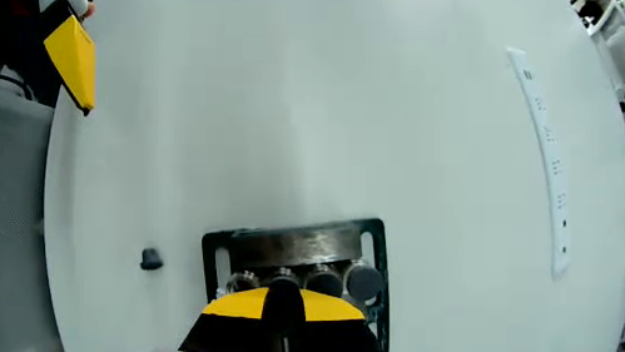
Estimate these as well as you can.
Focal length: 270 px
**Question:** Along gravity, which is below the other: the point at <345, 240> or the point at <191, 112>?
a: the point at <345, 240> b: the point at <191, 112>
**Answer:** b

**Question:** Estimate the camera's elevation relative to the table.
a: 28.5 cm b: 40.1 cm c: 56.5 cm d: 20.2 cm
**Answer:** d

